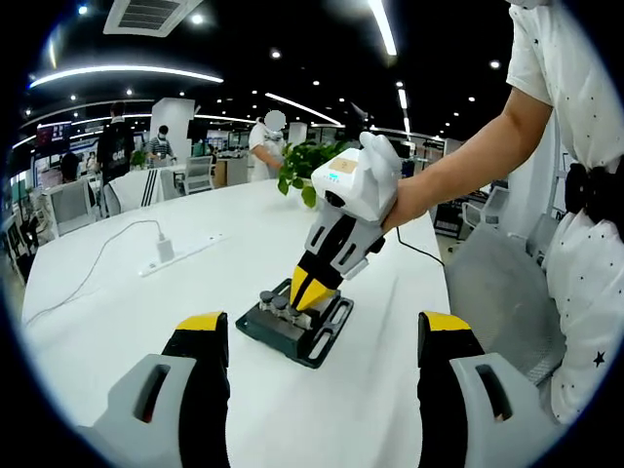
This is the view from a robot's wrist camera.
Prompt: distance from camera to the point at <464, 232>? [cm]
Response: 251.6 centimetres

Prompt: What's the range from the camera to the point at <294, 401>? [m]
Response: 0.166 metres

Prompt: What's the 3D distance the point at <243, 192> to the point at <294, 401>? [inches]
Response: 44.1 inches

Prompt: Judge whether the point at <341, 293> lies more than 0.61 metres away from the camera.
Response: No

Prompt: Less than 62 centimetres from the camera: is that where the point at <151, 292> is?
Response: Yes

